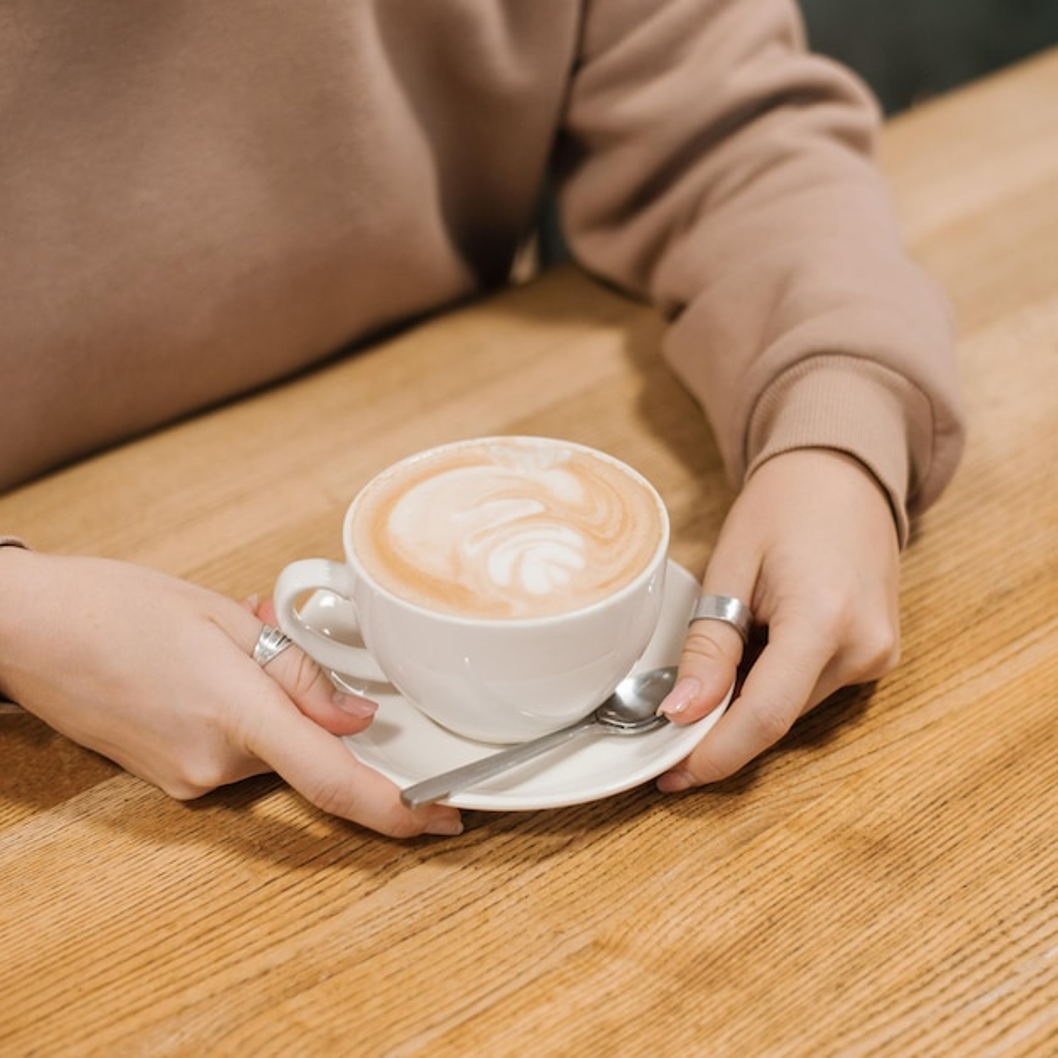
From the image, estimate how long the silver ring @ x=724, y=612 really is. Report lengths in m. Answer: roughly 0.021 m
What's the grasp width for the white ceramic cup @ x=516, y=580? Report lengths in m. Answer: roughly 0.099 m
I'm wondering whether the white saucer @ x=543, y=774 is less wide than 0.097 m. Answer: no
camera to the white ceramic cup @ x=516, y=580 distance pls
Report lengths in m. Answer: roughly 0.592 m
